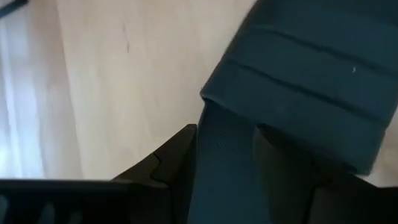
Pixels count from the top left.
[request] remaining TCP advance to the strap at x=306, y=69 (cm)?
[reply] 4.1 centimeters in the pointing direction.
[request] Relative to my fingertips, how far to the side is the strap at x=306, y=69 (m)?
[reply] That's 0.050 meters right.
